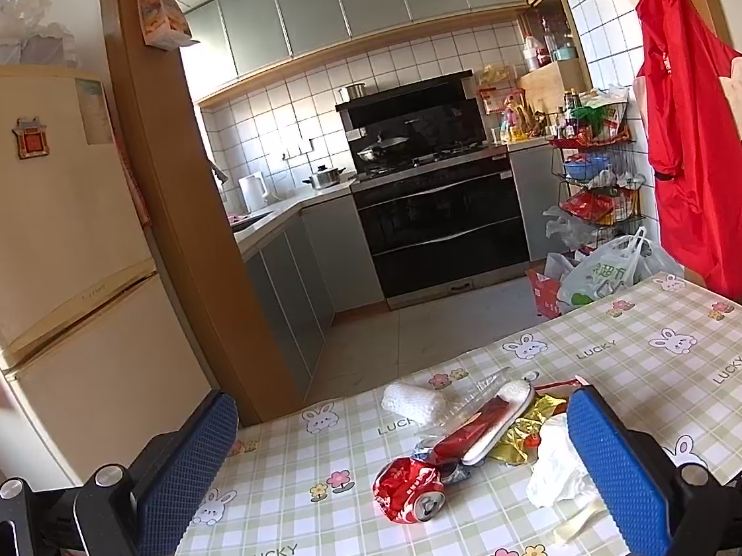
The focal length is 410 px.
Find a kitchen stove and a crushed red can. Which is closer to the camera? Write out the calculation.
Kitchen stove: pixel (435, 217), depth ≈ 231.8 cm
Crushed red can: pixel (406, 490), depth ≈ 52.1 cm
Compare the depths: 52.1 < 231.8
Closer to the camera: crushed red can
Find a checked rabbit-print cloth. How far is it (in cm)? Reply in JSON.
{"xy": [282, 555], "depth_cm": 47.9}
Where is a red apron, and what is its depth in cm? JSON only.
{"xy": [699, 151], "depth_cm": 79.9}
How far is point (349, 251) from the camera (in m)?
2.376
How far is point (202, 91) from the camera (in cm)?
228.7
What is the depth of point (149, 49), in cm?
82.2
